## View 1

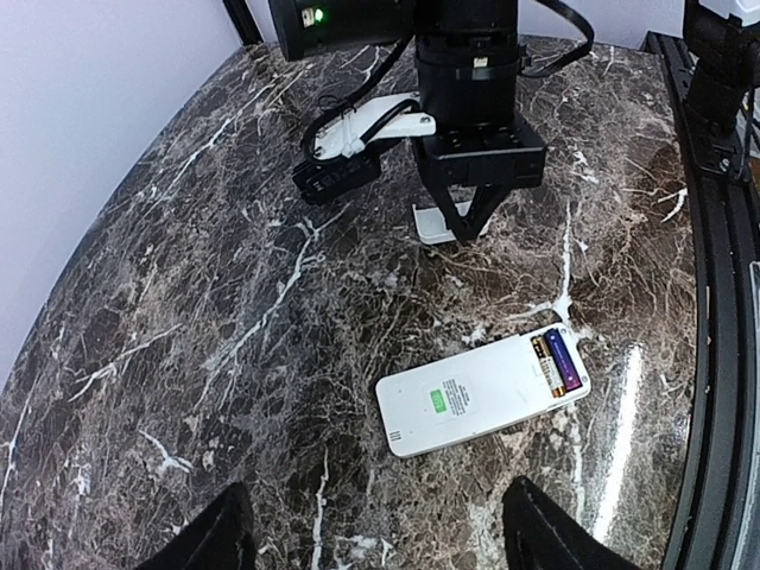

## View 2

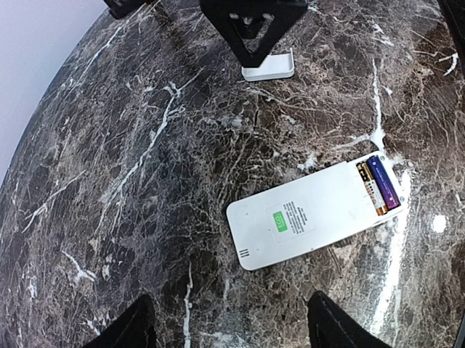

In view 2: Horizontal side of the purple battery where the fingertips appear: left
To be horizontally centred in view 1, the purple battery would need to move left.
